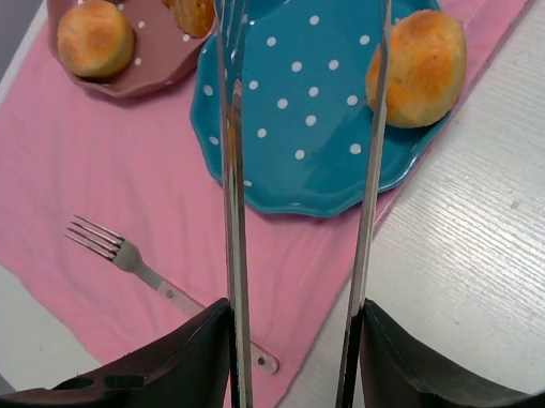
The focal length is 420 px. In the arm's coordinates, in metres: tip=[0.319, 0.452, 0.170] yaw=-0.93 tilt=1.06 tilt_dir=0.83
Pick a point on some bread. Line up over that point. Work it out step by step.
Bread: pixel (419, 66)
Where the gripper would land: (372, 318)
Offset right in the picture ≈ 0.040 m
Offset up in the picture ≈ 0.144 m
Picture right, in the arm's axes = (cos(yaw), sin(yaw)) = (cos(-0.93), sin(-0.93)) = (0.598, -0.802)
Picture up, in the arm's axes = (-sin(yaw), cos(yaw)) = (0.802, 0.598)
Move = offset right × picture right + offset up × picture up = 0.040 × (0.598, -0.802) + 0.144 × (0.802, 0.598) = (0.139, 0.054) m
Goal = tip + move = (0.319, 0.452) + (0.139, 0.054) = (0.458, 0.506) m
Distance to move = √(0.139² + 0.054²) = 0.149 m
Already lined up (within 0.02 m)? 0.149 ≥ 0.02, so no
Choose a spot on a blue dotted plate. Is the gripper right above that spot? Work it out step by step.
Blue dotted plate: pixel (292, 161)
Where the gripper would land: (372, 318)
Offset right in the picture ≈ -0.055 m
Offset up in the picture ≈ 0.115 m
Picture right, in the arm's axes = (cos(yaw), sin(yaw)) = (cos(-0.93), sin(-0.93)) = (0.598, -0.802)
Picture up, in the arm's axes = (-sin(yaw), cos(yaw)) = (0.802, 0.598)
Move = offset right × picture right + offset up × picture up = -0.055 × (0.598, -0.802) + 0.115 × (0.802, 0.598) = (0.059, 0.113) m
Goal = tip + move = (0.319, 0.452) + (0.059, 0.113) = (0.378, 0.565) m
Distance to move = √(0.059² + 0.113²) = 0.127 m
Lined up (within 0.02 m)? 0.127 ≥ 0.02, so no
